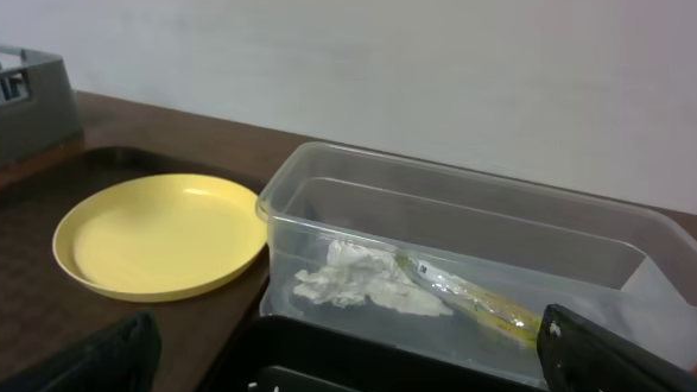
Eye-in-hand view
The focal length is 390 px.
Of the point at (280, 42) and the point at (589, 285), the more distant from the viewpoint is the point at (280, 42).
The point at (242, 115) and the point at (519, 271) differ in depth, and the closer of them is the point at (519, 271).
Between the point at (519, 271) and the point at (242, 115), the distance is 21 inches.
